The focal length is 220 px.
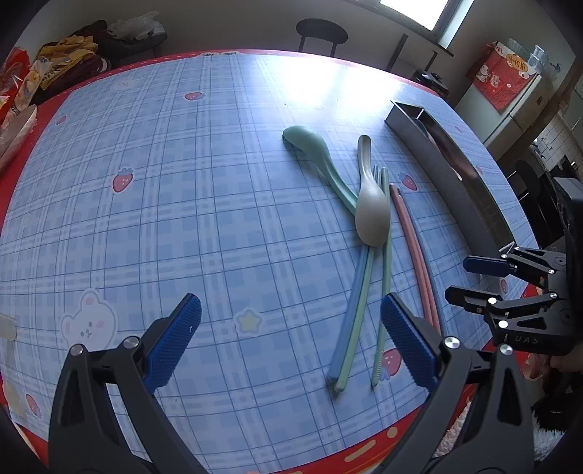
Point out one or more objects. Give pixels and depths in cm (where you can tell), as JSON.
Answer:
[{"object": "mint spoon", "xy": [317, 156], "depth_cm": 21.6}, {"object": "steel utensil tray", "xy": [459, 182], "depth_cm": 22.2}, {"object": "blue plaid cloth", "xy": [182, 201], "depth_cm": 17.5}, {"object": "grey-green spoon", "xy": [371, 208], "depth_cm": 19.0}, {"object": "black stool", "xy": [321, 32]}]

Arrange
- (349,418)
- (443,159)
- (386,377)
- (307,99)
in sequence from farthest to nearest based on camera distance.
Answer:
(307,99)
(443,159)
(386,377)
(349,418)

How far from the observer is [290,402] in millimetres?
125

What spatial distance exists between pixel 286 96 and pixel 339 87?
12.7 centimetres

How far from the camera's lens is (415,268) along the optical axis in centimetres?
19.4

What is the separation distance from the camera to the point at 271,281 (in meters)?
0.163

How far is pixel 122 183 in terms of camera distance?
0.554 feet

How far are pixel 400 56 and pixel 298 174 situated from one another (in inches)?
62.39

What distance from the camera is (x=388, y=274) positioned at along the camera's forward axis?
0.596ft

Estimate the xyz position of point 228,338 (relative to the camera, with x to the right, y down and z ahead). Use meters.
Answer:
(-0.044, 0.071, 0.138)

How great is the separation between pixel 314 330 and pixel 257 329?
0.041 m

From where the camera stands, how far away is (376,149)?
268mm

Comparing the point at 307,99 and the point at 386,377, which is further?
the point at 307,99

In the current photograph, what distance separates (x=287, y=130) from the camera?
22.7cm

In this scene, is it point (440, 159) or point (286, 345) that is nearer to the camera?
point (286, 345)

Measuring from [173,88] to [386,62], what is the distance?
1494mm

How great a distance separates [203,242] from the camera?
0.164 meters

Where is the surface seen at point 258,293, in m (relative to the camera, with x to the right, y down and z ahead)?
(-0.024, 0.042, 0.157)
